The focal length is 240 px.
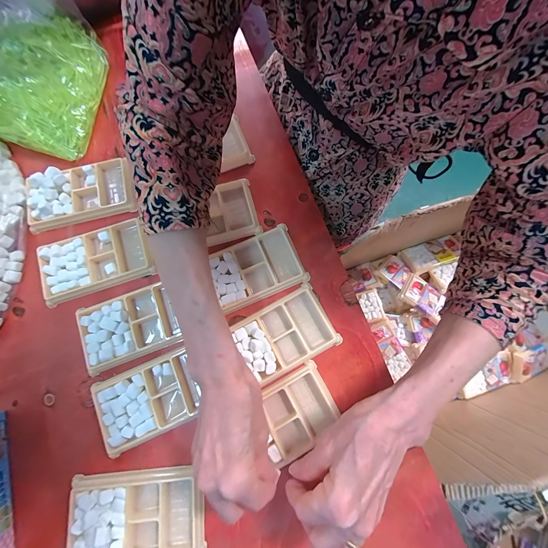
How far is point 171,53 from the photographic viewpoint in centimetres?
16.8

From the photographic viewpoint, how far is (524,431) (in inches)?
16.43

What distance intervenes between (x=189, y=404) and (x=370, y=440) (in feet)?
0.620

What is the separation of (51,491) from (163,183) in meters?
0.347

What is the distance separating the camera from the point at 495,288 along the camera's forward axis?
0.230 metres

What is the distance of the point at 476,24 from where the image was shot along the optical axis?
14.2 centimetres

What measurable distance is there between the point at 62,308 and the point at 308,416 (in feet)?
1.063

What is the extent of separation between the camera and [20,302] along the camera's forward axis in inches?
11.76

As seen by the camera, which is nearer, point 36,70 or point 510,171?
point 510,171

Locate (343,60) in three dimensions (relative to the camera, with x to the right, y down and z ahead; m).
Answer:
(0.063, -0.193, 0.220)

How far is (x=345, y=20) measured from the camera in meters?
0.196

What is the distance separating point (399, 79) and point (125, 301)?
14.20 inches

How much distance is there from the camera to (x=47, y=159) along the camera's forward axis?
33.1cm

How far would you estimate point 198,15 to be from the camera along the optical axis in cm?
16.4

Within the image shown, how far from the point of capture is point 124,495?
24.9cm

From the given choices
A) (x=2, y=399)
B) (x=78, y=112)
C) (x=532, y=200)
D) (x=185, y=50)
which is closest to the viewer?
(x=185, y=50)

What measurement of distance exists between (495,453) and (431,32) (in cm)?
56.0

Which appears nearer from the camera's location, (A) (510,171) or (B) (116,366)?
(A) (510,171)

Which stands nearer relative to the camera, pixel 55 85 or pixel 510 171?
pixel 510 171

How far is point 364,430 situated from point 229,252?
225mm

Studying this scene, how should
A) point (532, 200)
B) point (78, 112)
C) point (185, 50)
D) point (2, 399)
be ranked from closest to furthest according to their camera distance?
point (185, 50) → point (532, 200) → point (2, 399) → point (78, 112)

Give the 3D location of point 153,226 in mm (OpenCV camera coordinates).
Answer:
(-98, -39, 196)

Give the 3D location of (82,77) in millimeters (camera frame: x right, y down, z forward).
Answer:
(-268, -275, 339)
